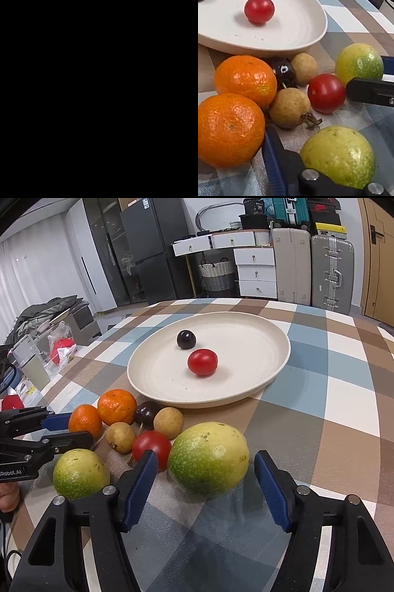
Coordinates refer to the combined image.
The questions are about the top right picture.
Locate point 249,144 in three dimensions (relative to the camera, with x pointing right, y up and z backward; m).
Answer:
(-0.025, -0.027, -0.124)

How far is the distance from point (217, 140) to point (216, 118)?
1.2cm

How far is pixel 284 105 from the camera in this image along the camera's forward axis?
17.8 cm

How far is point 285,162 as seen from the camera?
0.304 ft

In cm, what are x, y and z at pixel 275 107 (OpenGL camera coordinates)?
(-1.6, -0.8, -17.9)

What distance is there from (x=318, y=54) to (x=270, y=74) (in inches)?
5.16

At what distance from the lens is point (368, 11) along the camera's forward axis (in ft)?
1.62

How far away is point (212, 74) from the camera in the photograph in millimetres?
197

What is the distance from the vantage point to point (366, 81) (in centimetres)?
21.5

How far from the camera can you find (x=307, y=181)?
0.08 meters

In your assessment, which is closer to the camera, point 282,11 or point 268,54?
point 268,54

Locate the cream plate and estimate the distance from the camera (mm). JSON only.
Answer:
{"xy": [304, 34], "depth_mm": 284}

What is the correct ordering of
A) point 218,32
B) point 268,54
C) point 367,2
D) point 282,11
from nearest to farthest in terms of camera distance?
point 268,54 → point 218,32 → point 282,11 → point 367,2

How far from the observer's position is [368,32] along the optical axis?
408 mm

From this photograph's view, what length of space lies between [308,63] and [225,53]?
86mm

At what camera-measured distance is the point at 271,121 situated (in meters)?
0.19

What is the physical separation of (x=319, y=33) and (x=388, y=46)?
0.703 ft

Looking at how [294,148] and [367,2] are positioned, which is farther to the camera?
[367,2]
